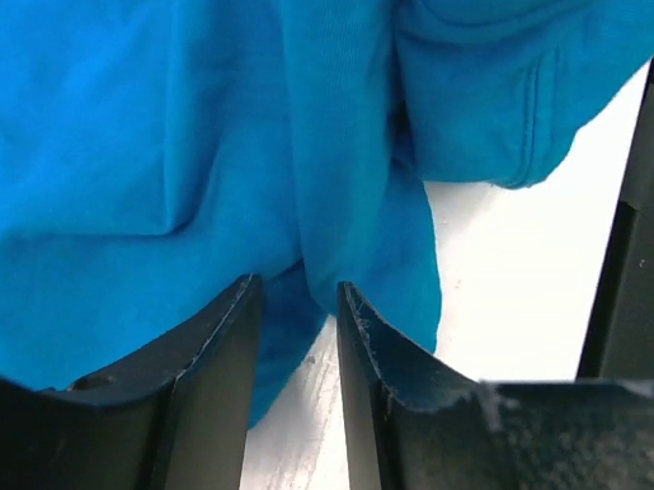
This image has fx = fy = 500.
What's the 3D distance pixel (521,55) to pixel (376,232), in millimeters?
~77mm
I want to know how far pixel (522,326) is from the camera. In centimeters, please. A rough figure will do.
~21cm
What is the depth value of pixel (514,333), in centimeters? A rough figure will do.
~21cm
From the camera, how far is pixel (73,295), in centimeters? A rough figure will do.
~16cm
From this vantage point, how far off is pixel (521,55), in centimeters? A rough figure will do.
~11cm
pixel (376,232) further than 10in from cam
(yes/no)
no
